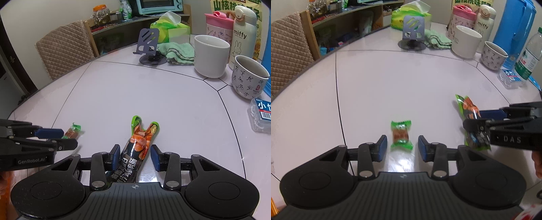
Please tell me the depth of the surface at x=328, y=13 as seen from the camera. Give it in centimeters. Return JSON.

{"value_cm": 56.0}

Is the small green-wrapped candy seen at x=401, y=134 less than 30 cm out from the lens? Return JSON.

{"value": true}

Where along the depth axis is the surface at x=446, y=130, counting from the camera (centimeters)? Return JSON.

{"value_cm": 19.5}

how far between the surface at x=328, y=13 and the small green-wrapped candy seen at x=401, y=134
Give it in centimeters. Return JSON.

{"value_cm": 91.6}

